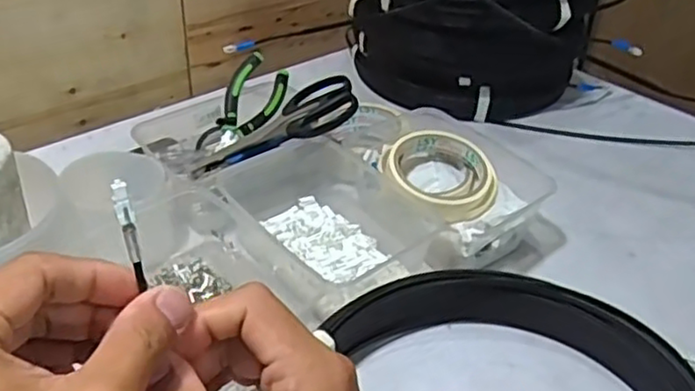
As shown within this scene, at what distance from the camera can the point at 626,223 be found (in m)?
0.651

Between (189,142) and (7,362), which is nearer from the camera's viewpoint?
(7,362)

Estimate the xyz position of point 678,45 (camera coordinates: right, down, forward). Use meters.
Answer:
(0.640, -0.291, 1.321)

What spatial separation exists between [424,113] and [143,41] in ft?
1.350

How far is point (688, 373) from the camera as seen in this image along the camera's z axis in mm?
450

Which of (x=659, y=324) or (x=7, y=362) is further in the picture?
(x=659, y=324)

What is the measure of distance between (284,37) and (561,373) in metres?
0.694

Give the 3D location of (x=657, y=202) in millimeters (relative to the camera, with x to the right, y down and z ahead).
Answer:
(310, 7, 684)

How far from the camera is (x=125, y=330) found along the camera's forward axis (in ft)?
0.797

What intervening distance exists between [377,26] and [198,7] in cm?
27.1

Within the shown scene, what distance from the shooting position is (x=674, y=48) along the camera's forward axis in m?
1.330

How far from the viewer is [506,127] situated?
79.7cm

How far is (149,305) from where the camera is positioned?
10.07 inches

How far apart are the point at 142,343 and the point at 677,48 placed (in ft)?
4.392

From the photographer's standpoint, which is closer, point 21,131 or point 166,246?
point 166,246

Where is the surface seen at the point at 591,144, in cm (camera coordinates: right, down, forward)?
(27.7, -5.8, 77.4)

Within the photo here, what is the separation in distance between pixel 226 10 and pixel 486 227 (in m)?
0.544

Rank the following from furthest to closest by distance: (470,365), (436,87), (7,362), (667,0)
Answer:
(667,0) > (436,87) > (470,365) > (7,362)

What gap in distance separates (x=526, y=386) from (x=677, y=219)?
0.271 metres

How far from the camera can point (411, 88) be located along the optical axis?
803 millimetres

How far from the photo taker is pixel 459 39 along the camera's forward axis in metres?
0.752

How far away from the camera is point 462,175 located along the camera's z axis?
63.4 cm

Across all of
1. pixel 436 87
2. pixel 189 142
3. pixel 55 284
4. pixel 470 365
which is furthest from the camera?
pixel 436 87
